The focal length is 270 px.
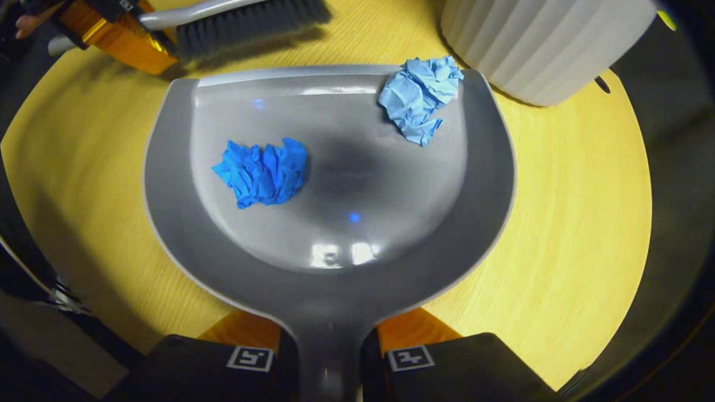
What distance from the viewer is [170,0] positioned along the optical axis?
0.775 ft

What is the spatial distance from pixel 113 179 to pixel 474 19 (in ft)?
1.24

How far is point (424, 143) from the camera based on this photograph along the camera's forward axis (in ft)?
0.54

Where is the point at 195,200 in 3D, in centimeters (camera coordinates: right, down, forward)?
(-10.1, 0.2, 14.2)

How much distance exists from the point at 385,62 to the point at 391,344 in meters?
0.24

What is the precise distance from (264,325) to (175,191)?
3.98 inches

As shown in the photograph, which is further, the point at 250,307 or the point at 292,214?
the point at 292,214

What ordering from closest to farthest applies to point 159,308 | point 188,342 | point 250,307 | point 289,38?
1. point 188,342
2. point 250,307
3. point 159,308
4. point 289,38

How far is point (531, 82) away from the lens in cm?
18.0

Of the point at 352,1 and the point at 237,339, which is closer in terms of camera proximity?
the point at 237,339

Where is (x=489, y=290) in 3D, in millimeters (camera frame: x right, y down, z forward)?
(101, 79, 170)

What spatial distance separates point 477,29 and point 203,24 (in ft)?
0.79

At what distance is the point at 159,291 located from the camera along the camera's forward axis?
0.483 ft

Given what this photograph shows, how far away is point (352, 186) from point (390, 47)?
176mm

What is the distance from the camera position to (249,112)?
157mm

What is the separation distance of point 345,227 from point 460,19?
24.1 centimetres

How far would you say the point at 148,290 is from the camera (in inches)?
5.72

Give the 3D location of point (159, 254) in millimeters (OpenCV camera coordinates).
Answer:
(-149, 54, 156)

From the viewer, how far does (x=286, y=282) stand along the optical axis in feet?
0.43

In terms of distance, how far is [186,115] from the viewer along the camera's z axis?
0.14 meters

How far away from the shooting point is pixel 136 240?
154mm

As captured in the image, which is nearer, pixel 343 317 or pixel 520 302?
pixel 343 317

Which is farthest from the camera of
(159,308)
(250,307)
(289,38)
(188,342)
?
(289,38)
